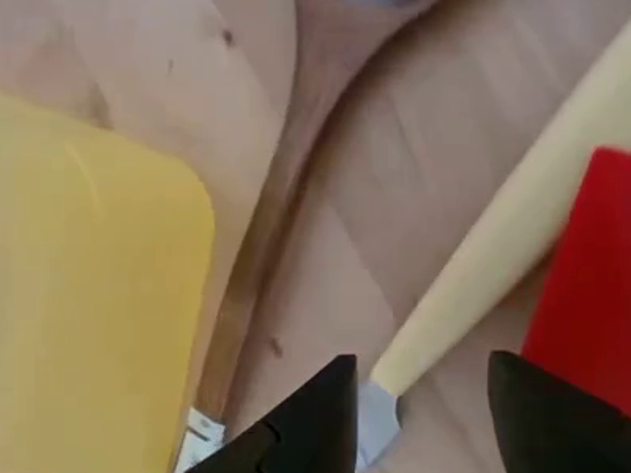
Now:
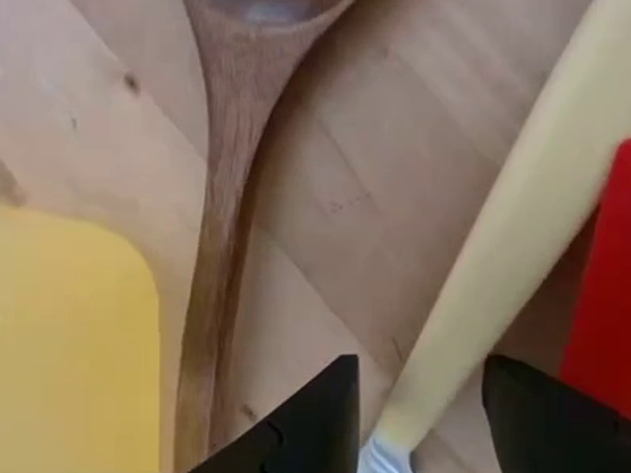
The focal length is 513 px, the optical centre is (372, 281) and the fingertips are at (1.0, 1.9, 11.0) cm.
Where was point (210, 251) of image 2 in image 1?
[272, 197]
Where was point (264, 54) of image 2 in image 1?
[354, 30]
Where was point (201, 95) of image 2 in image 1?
[290, 58]
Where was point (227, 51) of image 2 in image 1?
[323, 22]
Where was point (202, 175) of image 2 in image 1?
[277, 128]
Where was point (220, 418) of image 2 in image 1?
[250, 345]
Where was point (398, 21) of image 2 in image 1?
[472, 26]
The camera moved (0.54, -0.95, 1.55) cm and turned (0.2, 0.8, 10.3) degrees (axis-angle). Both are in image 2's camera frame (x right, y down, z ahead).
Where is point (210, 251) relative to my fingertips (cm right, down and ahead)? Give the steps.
Match in image 1: (272, 197)
Lens distortion: small
With the camera's turn undone = (272, 197) rotated by (-0.2, -0.8, -10.3) degrees = (251, 218)
Shift in x = 251 − 210 = 41 px
Pixels from centre = 251 − 372 = -121 px
Depth = (focal length × move right − pixels from centre × move ahead) / shift = (513 × 0.54 − (-121) × 1.55) / 41 = (277.02 − (-187.55)) / 41 = 464.57 / 41 = 11.3 cm
Right of the camera = (x − centre x) × depth / focal length = (210 − 372) × 11.3 / 513 = -3.6 cm
Down from the camera = (y − centre y) × depth / focal length = (251 − 281) × 11.3 / 513 = -0.7 cm
From the fingertips = (right, down, depth) − fingertips = (-3.6, -0.7, 11.3) − (1.0, 1.9, 11.0) = (-4.6, -2.6, 0.3) cm
Would the fingertips close on that exact spot? no
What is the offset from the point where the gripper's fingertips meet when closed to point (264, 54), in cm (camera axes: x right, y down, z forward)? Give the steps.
Match in image 1: (354, 30)
Lens distortion: small
With the camera's turn undone = (354, 30) rotated by (-0.2, -0.8, -10.3) degrees = (302, 40)
Shift in x = 302 − 264 = 38 px
Pixels from centre = 302 − 372 = -70 px
Depth = (focal length × move right − pixels from centre × move ahead) / shift = (513 × 0.54 − (-70) × 1.55) / 38 = (277.02 − (-108.5)) / 38 = 385.52 / 38 = 10.1 cm
Right of the camera = (x − centre x) × depth / focal length = (264 − 372) × 10.1 / 513 = -2.1 cm
Down from the camera = (y − centre y) × depth / focal length = (54 − 281) × 10.1 / 513 = -4.5 cm
From the fingertips = (right, down, depth) − fingertips = (-2.1, -4.5, 10.1) − (1.0, 1.9, 11.0) = (-3.1, -6.4, -0.9) cm
Would the fingertips close on that exact spot? no
